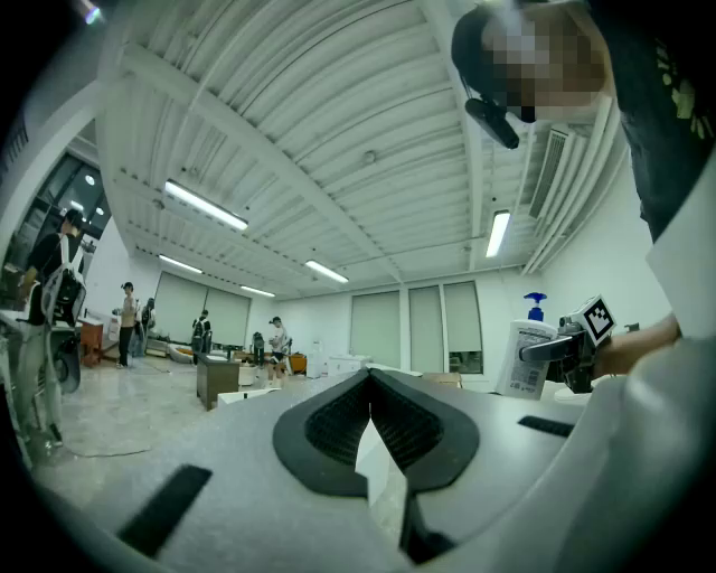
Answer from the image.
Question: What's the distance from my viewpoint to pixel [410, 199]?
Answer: 1.97 m

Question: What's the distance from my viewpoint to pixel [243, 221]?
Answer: 1.88 m

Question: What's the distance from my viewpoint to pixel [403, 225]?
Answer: 2.49 m

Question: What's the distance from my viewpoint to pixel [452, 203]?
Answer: 1.94 m

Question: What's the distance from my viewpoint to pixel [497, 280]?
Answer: 3.30 m

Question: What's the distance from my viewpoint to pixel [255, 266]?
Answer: 4.04 m

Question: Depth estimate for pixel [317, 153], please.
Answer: 1.40 m

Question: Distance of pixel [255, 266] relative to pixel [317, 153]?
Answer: 3.65 m

